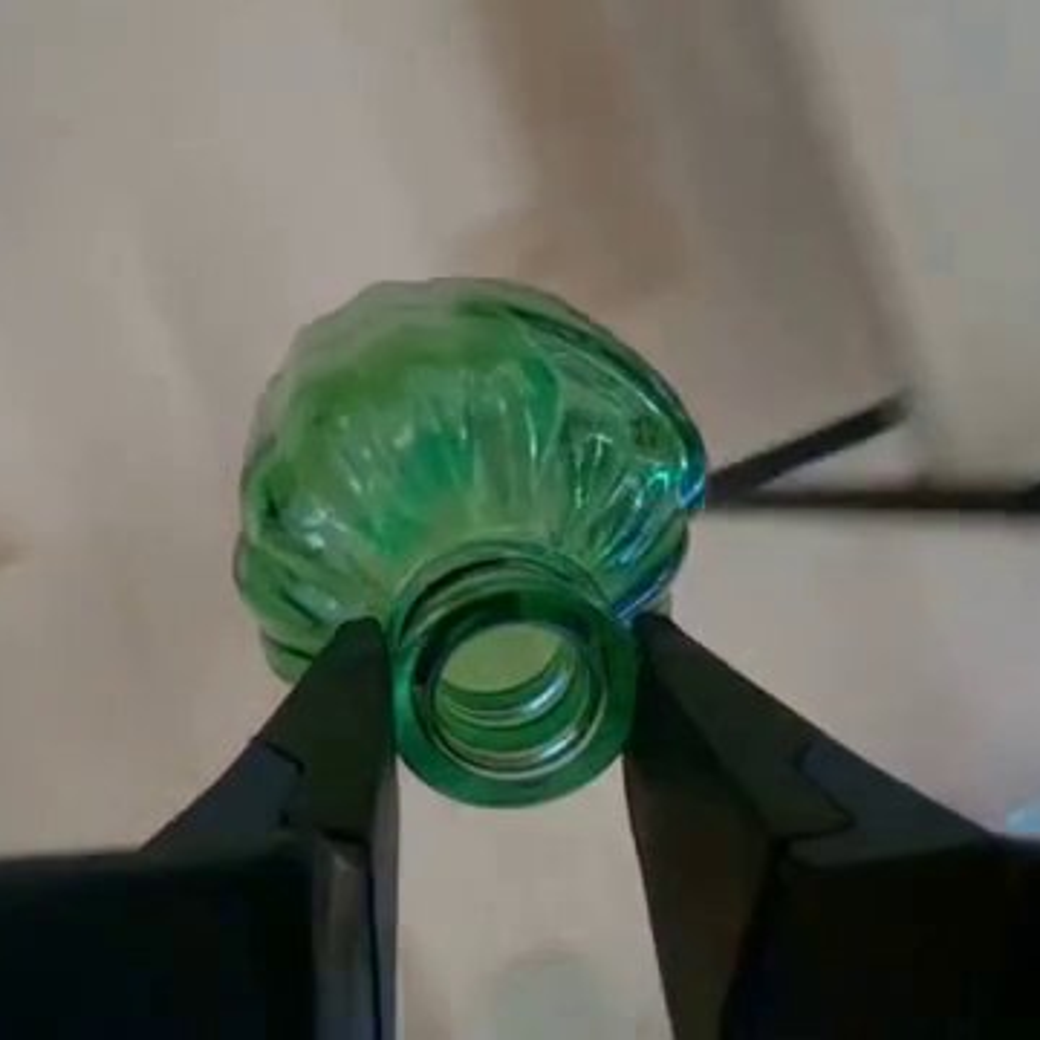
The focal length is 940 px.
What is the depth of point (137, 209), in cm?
32.6
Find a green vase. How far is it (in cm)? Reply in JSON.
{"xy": [472, 486], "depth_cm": 10.7}
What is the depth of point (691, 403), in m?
0.35
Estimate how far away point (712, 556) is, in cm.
35.7
